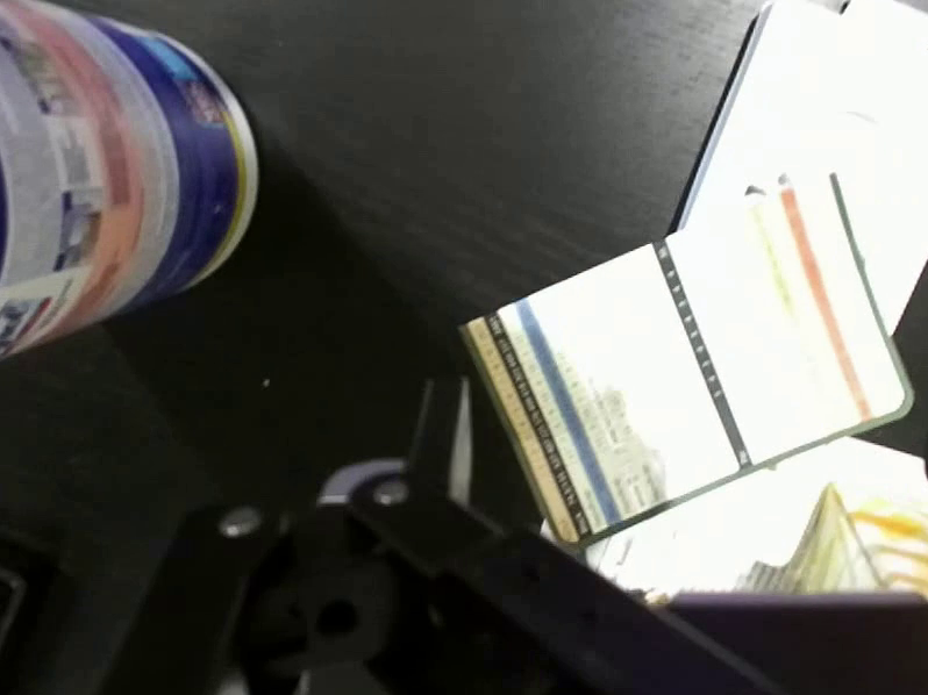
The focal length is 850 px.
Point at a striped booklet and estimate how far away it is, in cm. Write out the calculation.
Location: (690, 384)
Edge pixels: (507, 428), (865, 282)
Size in pixels = sqrt((865 - 507)^2 + (428 - 282)^2) = 387 px
Physical size: about 15.1 cm
Depth = focal length * physical size / size in pixels = 850 * 15.1 / 387 = 33.2 cm
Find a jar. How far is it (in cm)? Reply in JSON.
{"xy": [27, 174], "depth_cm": 19.6}
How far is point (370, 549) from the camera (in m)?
0.11
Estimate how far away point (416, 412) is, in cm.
36.6
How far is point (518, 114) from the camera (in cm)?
33.9
